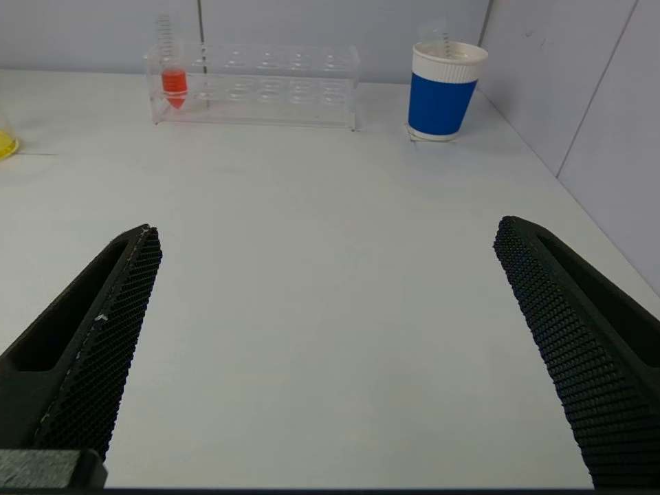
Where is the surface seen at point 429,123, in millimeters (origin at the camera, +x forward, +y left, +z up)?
(505, -108, 137)

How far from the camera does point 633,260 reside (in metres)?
0.361

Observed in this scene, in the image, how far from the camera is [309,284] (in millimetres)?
314

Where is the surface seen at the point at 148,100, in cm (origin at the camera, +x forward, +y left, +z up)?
(56.3, 23.6, 19.0)

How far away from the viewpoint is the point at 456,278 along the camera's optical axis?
13.08 inches

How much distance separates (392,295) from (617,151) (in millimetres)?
233

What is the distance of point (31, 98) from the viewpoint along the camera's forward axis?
0.546m

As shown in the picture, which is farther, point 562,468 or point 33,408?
point 562,468

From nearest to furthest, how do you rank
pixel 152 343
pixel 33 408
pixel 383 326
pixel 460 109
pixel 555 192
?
pixel 33 408
pixel 152 343
pixel 383 326
pixel 555 192
pixel 460 109

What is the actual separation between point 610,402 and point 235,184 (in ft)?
1.211

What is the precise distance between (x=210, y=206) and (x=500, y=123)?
0.385 m

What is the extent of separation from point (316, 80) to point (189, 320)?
445mm

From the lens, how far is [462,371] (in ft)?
0.871

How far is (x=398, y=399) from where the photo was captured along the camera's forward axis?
24.6cm

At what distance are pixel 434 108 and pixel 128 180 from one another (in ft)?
1.063

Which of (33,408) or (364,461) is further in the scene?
(364,461)

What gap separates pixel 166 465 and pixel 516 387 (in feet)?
0.631

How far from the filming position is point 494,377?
0.867 ft

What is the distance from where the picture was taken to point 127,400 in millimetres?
229

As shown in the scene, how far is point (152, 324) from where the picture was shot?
272mm

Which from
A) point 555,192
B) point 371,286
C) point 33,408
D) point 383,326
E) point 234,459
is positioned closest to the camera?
point 33,408

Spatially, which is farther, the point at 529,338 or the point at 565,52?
the point at 565,52

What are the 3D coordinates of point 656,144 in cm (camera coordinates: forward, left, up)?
(34.4, -23.6, 7.5)
